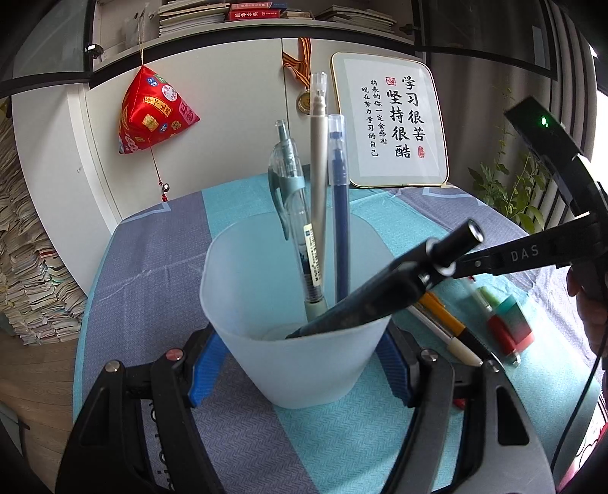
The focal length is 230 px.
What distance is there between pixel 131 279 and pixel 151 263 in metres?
0.031

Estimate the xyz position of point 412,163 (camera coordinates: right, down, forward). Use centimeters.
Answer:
(17.1, -13.7, 32.9)

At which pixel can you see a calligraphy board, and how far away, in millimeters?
[391, 122], 312 millimeters

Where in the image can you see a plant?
(511,193)

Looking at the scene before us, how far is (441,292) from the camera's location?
0.580 ft

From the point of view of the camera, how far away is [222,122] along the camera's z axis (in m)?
0.483

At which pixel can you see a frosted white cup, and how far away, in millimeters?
(266, 304), 134 millimeters

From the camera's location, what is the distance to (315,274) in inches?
4.14

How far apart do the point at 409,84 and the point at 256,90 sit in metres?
0.361

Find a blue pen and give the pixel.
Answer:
(339, 182)

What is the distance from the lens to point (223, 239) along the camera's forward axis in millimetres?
99

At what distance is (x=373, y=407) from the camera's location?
113 mm

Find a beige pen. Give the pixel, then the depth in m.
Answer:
[318, 152], 0.088 m

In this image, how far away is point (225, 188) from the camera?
0.367 meters

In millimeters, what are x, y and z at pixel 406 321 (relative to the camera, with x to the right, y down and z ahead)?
(76, 56, 159)

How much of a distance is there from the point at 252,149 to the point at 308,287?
0.545 m

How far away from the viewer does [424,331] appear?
0.492 ft

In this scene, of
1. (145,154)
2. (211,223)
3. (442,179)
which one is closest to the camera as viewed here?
(211,223)

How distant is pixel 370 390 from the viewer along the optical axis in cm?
12.2

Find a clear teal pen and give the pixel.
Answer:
(293, 198)

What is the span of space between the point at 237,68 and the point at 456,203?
54.5 centimetres

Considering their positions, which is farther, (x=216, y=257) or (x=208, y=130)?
(x=208, y=130)

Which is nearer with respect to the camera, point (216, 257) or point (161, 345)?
point (216, 257)
